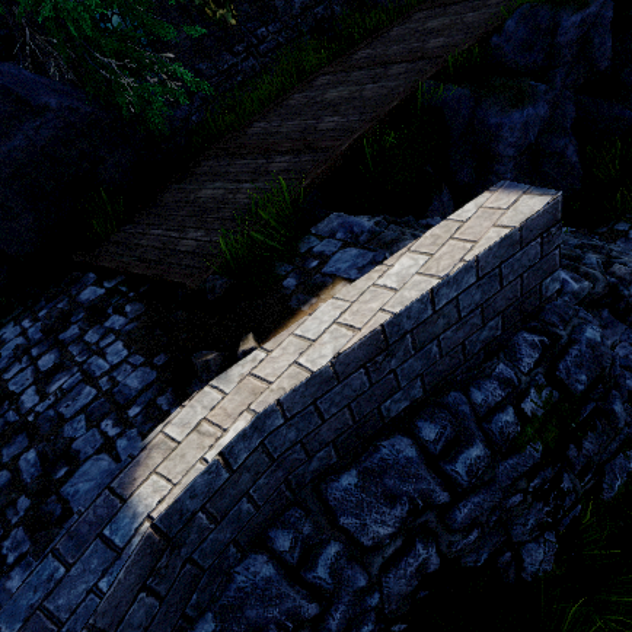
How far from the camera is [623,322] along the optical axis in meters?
5.04

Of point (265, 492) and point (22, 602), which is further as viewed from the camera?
point (265, 492)

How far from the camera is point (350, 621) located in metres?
2.73

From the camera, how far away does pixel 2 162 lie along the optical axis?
520 centimetres

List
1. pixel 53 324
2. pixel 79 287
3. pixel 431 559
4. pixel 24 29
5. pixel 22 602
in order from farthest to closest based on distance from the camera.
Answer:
1. pixel 24 29
2. pixel 79 287
3. pixel 53 324
4. pixel 431 559
5. pixel 22 602

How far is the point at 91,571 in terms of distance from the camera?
187cm

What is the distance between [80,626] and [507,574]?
2.95 meters

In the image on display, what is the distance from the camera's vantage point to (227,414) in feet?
7.75

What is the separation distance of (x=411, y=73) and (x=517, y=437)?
20.7 ft

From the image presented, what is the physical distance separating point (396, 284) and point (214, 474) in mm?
1468

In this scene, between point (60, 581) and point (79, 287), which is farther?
point (79, 287)

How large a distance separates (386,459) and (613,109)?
7308 mm

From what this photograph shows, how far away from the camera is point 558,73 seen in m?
6.79

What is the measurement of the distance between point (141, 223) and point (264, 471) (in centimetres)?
506

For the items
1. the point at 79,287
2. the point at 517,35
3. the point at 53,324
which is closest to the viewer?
the point at 53,324

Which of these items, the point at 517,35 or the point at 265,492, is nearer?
the point at 265,492

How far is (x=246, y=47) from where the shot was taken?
10.9 meters

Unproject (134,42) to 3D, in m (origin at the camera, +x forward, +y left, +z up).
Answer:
(6.44, 2.48, 3.67)

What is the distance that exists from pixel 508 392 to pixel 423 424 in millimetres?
604

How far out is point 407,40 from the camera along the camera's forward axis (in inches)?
360

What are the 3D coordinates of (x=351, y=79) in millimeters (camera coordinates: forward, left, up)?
(8434, -560, 4004)

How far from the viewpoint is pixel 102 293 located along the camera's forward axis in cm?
533

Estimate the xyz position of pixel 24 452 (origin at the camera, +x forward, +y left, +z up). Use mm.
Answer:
(3571, 2422, -1130)
